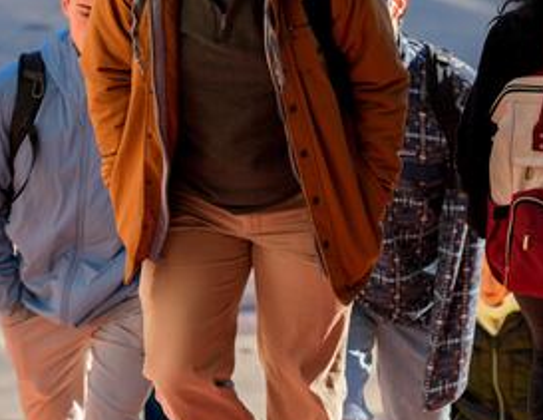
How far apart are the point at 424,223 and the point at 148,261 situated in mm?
2208

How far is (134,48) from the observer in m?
10.5

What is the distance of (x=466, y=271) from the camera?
42.0ft

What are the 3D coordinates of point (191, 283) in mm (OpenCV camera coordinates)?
(-183, 169, 10876)

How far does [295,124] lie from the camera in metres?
10.3

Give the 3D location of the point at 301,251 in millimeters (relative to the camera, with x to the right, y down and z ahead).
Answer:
(68, 95, 10766)

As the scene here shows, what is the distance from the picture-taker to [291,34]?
403 inches

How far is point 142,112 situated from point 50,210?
3.41 m

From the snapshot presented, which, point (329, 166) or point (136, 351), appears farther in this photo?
point (136, 351)

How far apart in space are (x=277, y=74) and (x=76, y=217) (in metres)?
3.82

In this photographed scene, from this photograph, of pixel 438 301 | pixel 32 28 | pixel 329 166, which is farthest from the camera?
pixel 32 28

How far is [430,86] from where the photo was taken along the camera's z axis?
502 inches

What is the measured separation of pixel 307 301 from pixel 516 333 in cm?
283

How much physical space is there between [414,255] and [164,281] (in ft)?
7.37

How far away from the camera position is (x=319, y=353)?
430 inches

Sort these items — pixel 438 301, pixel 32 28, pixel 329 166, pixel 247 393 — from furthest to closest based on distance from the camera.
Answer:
pixel 32 28 > pixel 247 393 > pixel 438 301 > pixel 329 166

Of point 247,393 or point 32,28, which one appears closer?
point 247,393

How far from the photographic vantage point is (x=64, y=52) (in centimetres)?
1393

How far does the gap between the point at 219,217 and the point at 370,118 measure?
0.46 meters

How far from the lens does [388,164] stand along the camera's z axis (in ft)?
35.1

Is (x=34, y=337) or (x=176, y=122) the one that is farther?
(x=34, y=337)

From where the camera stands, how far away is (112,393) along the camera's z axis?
45.0 ft

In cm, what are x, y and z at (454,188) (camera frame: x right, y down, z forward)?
(50, -6, 1283)
